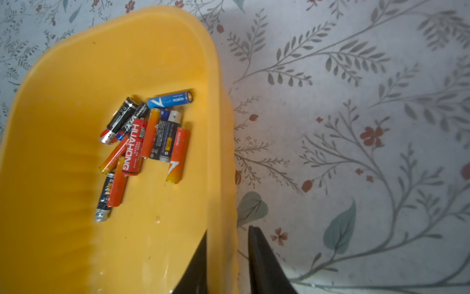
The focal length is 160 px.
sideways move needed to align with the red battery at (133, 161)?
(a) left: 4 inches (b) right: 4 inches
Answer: (a)
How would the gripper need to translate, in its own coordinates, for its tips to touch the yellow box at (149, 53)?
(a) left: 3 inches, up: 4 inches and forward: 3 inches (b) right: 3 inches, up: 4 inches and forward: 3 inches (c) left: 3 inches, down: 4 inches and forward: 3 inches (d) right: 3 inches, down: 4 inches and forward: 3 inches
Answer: (a)
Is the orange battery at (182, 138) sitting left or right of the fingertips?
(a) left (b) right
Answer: (a)
